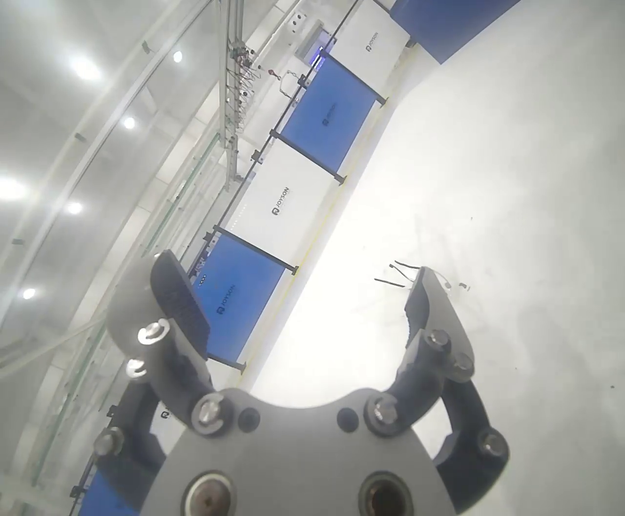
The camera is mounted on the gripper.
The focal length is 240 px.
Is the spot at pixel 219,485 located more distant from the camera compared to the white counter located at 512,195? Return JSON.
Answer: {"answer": false}
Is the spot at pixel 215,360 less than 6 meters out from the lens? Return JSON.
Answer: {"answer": true}
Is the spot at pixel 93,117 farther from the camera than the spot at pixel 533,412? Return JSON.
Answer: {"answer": true}
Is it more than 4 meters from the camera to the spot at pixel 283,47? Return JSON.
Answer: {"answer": true}
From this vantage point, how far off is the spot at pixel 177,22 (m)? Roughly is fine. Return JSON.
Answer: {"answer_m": 3.6}
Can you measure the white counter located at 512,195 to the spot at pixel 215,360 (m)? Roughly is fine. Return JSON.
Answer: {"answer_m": 3.3}
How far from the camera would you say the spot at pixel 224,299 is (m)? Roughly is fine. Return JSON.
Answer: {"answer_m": 2.9}
